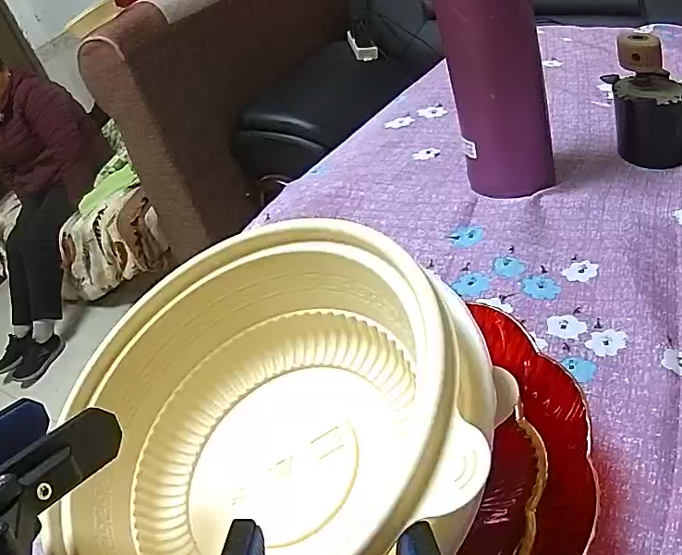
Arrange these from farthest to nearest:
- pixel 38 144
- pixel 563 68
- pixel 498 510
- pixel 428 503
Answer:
pixel 38 144
pixel 563 68
pixel 498 510
pixel 428 503

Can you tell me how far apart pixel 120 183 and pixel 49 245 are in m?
0.33

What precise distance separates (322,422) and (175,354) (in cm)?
6.5

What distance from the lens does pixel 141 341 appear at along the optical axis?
0.682 ft

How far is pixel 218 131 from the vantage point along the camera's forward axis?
135.8 cm

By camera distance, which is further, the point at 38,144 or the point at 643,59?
the point at 38,144

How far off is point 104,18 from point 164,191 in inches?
18.37

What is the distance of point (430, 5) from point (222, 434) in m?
1.47

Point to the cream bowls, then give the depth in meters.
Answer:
(279, 414), 0.196 meters

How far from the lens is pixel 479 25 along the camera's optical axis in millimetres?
312

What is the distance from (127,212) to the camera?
143.8cm

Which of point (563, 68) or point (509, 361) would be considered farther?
point (563, 68)

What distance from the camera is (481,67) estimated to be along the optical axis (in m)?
0.33

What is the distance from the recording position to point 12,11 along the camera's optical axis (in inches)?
99.78

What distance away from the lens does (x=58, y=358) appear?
169.2cm

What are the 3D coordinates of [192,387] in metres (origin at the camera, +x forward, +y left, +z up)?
(0.207, 0.056, -0.040)

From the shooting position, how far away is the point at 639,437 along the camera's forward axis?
0.676ft

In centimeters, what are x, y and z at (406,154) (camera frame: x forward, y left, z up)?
(45.4, -5.2, 10.1)

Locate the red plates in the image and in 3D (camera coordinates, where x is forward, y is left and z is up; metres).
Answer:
(546, 479), at (0.179, -0.072, -0.068)
